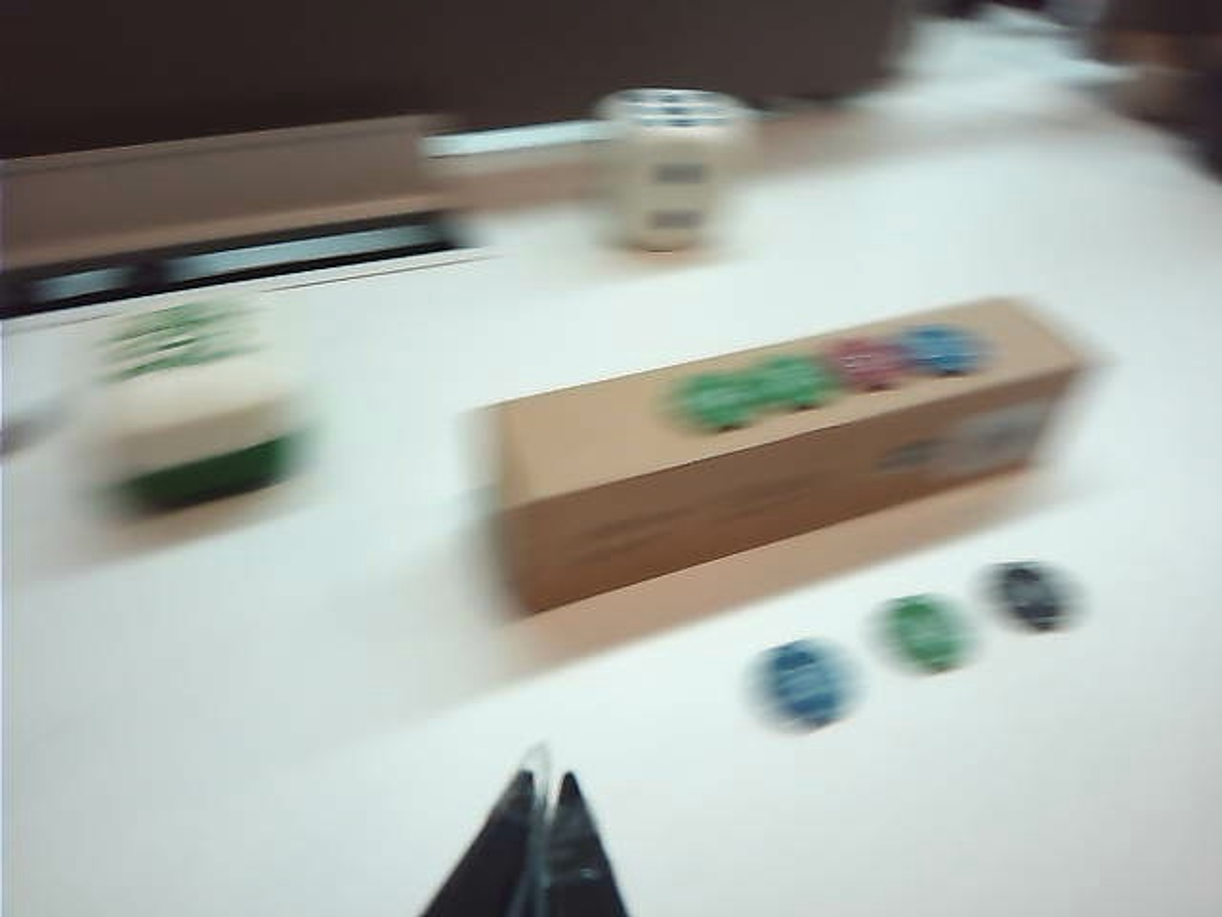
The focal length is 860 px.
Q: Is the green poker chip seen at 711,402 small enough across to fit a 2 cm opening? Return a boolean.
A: false
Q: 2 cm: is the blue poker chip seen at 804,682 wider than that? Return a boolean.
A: true
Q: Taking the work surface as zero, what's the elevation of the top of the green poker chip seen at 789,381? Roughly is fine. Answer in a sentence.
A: It reaches 7 cm.
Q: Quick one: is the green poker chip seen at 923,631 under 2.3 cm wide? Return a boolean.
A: false
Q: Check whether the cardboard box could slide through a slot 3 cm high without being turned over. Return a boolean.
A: false
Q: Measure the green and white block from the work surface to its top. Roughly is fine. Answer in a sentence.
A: It's 6 cm tall.
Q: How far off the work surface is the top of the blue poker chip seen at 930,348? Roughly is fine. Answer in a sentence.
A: Its top is 7 cm up.
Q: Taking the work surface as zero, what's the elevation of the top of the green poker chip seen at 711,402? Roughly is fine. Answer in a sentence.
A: Its top is 7 cm up.
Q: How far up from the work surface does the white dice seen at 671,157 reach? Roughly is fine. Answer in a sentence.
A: I'd say 8 cm.
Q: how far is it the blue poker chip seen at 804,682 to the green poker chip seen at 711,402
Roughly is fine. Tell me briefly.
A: Around 12 cm, point to point.
